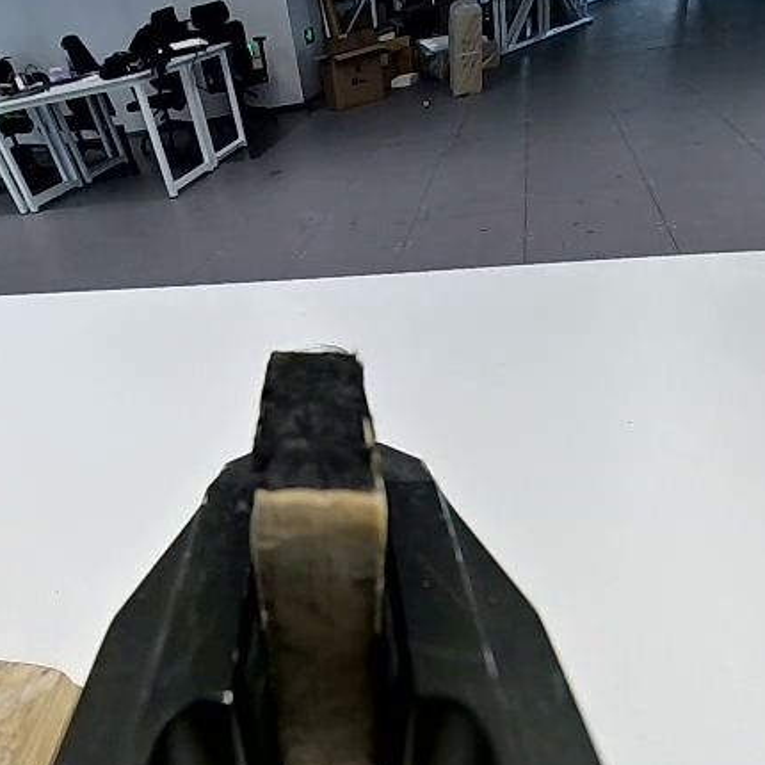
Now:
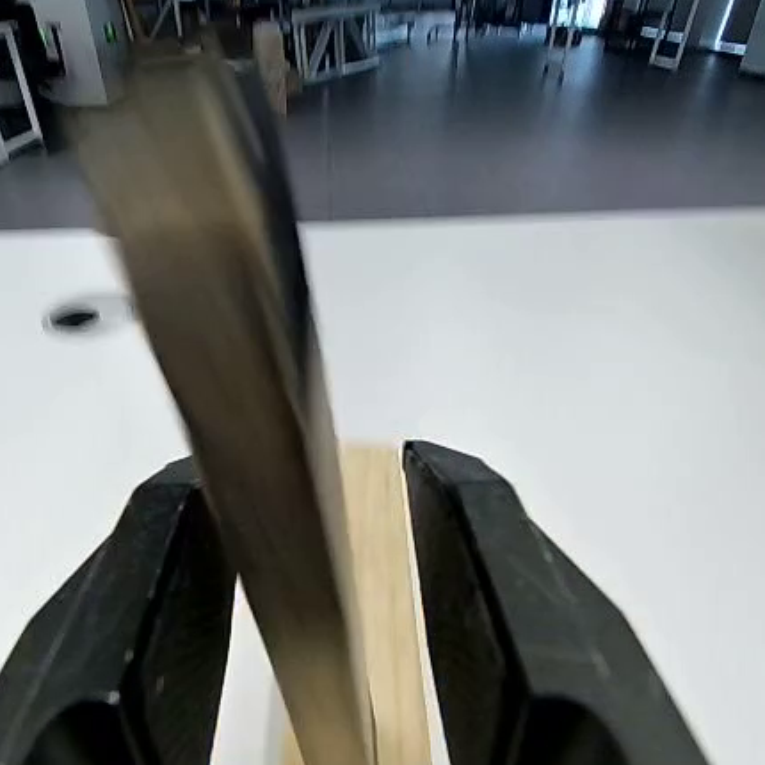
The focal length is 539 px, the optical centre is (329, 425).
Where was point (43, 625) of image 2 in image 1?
on the gripper
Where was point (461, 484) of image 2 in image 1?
on the gripper
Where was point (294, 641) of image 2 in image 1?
on the gripper
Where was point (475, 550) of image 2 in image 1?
on the gripper
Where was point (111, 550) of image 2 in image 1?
on the gripper
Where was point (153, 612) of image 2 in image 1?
on the gripper
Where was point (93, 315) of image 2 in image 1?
hidden
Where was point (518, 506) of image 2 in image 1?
on the gripper
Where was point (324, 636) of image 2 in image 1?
on the gripper
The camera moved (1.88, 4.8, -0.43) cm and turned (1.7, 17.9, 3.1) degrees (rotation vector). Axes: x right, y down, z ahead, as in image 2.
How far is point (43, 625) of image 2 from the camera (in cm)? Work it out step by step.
Match in image 1: it moves with the camera, so can't triangulate
Estimated depth: about 5.8 cm
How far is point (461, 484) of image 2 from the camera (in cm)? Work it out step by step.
Match in image 1: it moves with the camera, so can't triangulate
Estimated depth: about 7.3 cm
